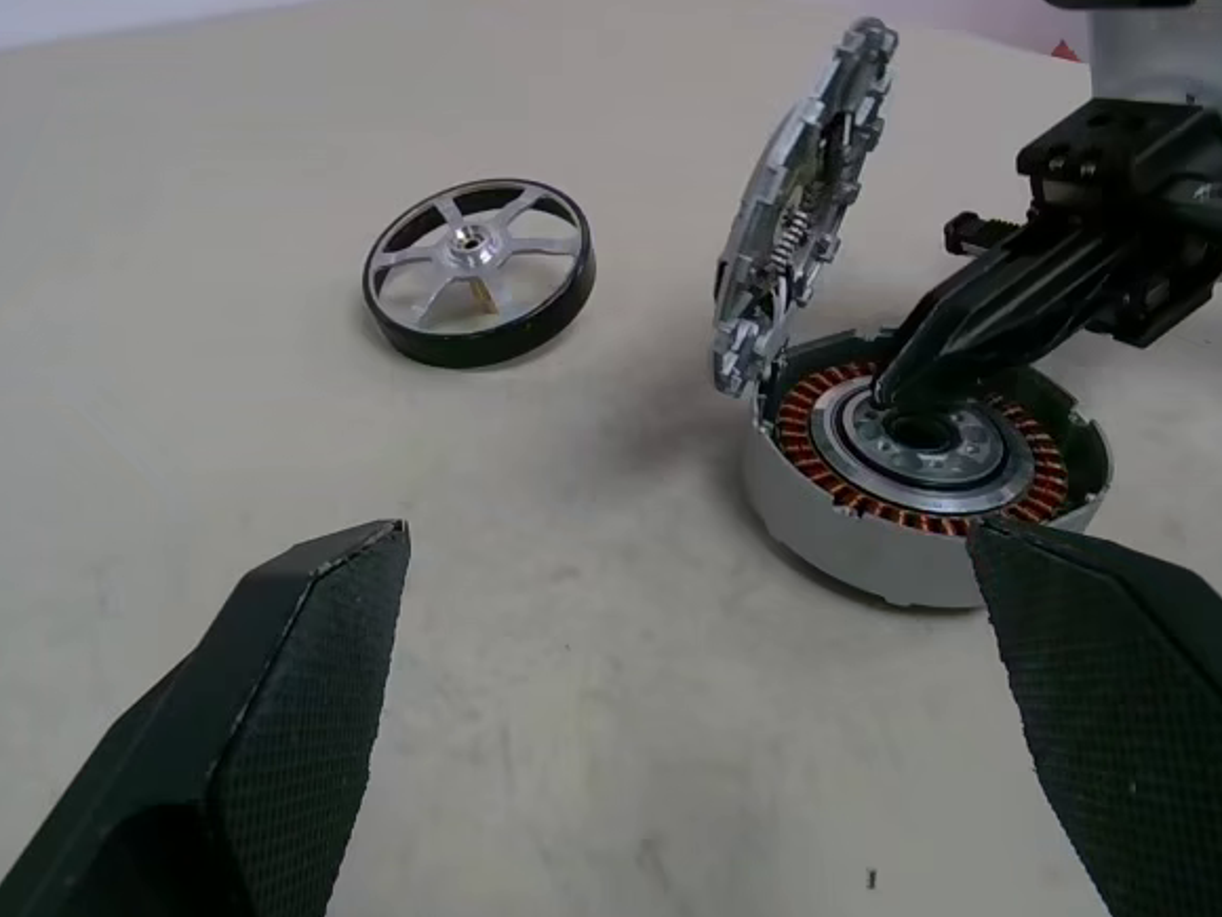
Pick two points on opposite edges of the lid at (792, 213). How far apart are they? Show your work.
Actual size ≈ 7.7 cm
Opposite edges: (726, 392), (866, 17)
Apparent size = √((866 − 726)² + (392 − 17)²) = 400 px
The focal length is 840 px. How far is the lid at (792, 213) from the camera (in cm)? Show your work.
Distance from the camera = focal length × actual size ÷ apparent size = 840 × 7.7 ÷ 400 = 16.2 cm
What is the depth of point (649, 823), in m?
0.157
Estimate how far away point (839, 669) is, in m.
0.184
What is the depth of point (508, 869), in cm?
15.0
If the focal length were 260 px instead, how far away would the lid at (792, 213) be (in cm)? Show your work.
Distance from the camera = focal length × actual size ÷ apparent size = 260 × 7.7 ÷ 400 = 5.0 cm
